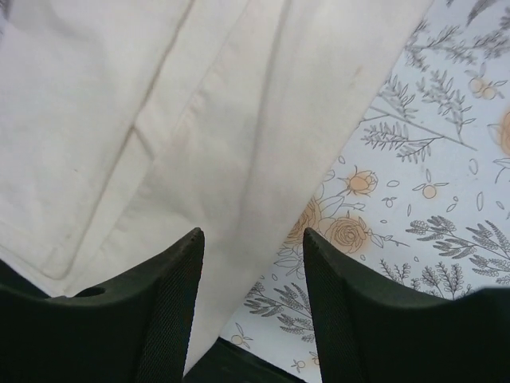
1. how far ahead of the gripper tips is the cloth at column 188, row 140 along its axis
Estimated 9.5 cm.
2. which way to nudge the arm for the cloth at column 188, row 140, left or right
Left, no doubt.
